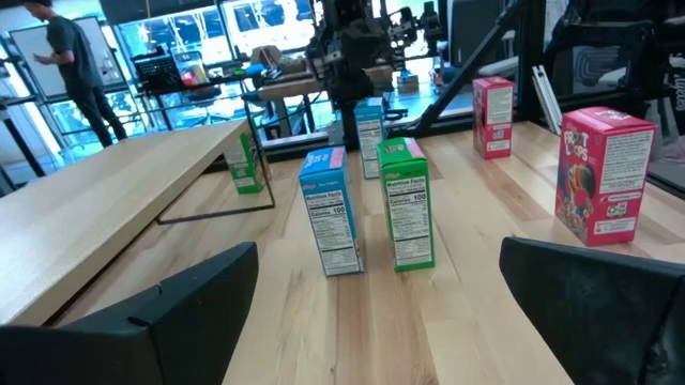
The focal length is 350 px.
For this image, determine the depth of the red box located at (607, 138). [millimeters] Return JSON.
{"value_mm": 310}
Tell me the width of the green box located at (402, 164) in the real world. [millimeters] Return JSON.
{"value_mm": 45}
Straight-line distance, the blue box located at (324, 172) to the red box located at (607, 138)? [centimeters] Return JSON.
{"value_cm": 26.0}
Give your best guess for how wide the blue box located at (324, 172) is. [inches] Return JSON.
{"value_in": 1.9}
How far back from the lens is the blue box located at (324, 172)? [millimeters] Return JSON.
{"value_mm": 338}
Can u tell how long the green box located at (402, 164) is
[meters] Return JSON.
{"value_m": 0.141}
